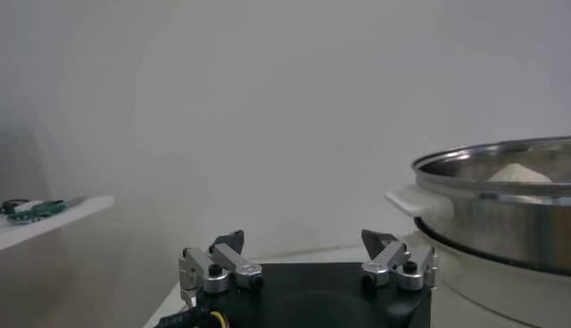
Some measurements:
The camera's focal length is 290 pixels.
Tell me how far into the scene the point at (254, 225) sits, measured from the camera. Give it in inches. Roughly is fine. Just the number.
27
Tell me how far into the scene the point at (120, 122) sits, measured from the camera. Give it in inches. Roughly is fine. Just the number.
26
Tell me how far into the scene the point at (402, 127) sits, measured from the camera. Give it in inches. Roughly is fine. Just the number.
25
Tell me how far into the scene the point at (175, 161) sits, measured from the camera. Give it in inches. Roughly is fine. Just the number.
26
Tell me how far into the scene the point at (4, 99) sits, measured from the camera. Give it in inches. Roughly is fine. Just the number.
26
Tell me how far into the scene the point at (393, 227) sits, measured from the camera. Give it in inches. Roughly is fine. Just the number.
27
